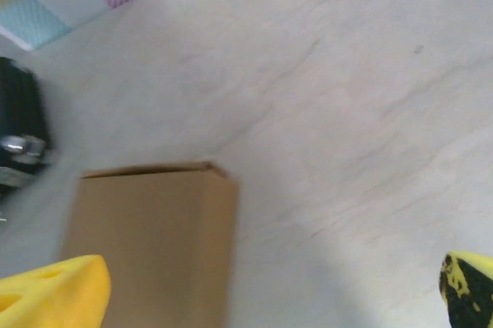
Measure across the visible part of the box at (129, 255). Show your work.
Physical size ≈ 17.0 cm
Opposite edges: (62, 255), (231, 255)
Size in the image = 231 - 62 = 169 px
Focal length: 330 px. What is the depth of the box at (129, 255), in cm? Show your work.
Distance from the camera = focal length * physical size / size in the image = 330 * 17.0 / 169 = 33.2 cm
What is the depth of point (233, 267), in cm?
31.8
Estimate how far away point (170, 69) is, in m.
0.455
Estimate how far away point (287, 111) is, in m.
0.365
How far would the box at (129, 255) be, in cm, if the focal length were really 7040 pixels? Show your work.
Distance from the camera = focal length * physical size / size in the image = 7040 * 17.0 / 169 = 708.2 cm
